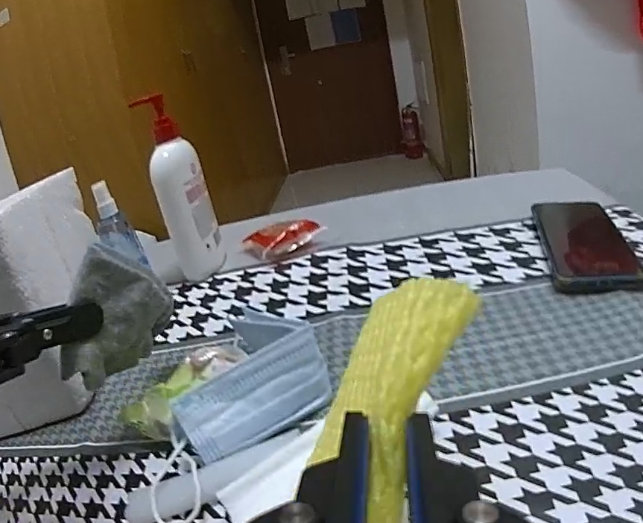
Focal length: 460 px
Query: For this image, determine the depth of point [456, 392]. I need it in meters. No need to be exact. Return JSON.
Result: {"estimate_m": 0.25}
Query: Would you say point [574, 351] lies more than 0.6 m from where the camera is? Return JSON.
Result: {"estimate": false}
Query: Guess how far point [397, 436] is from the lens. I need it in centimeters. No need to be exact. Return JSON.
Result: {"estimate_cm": 11}
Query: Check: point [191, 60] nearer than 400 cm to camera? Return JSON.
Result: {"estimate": true}
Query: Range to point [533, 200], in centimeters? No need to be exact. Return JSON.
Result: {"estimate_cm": 48}
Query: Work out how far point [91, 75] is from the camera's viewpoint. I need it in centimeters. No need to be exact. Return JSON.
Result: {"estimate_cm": 134}
